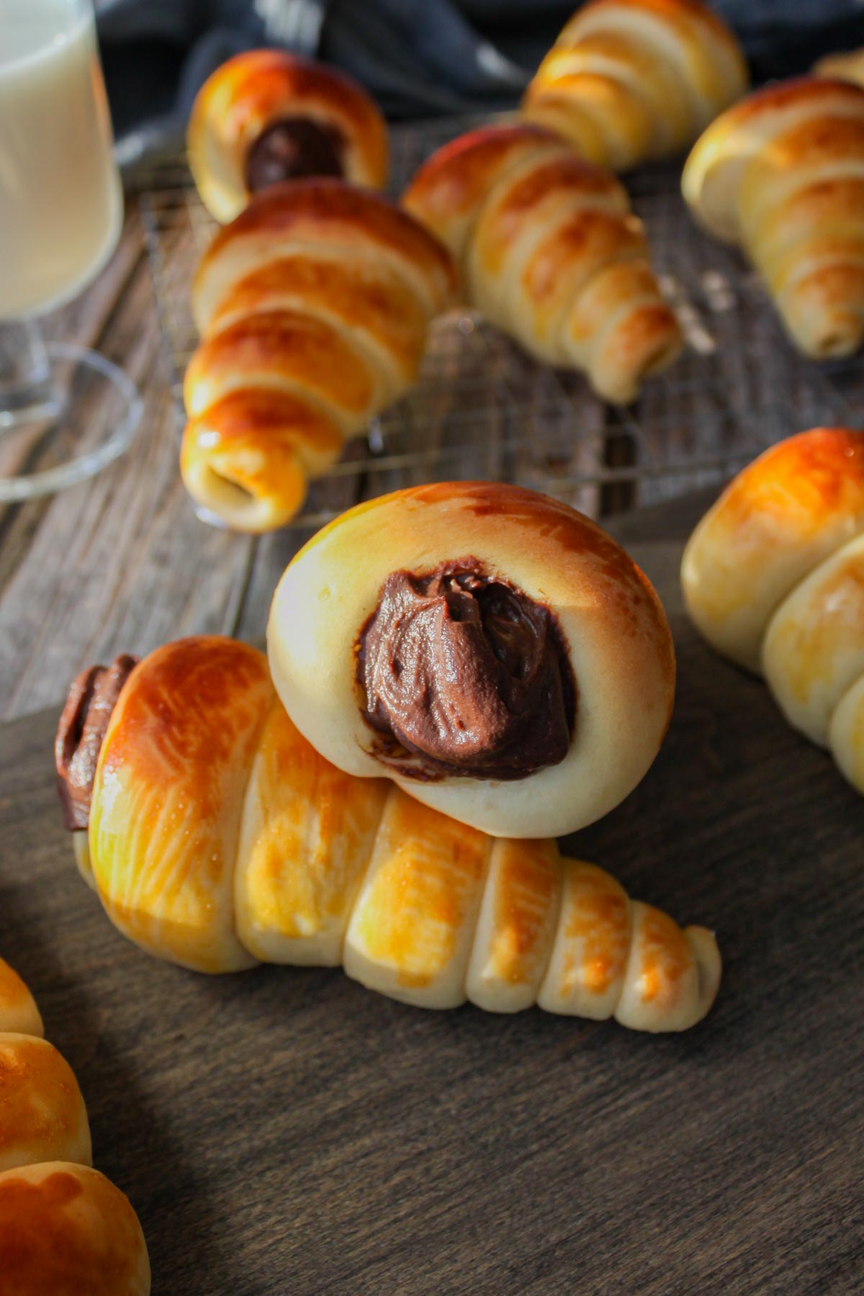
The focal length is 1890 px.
[request] Please identify which of the swirled chocolate cream at 465,675 and the pastry open end at 280,129 is nearest the camera.
[reply] swirled chocolate cream
[request] What is the depth value of pixel 772,354? Measure in m. Leave out the unit.
[reply] 0.566
[request] Please report the distance between the lens and pixel 706,1017. Measure in m. Leave out the unit.
[reply] 0.376
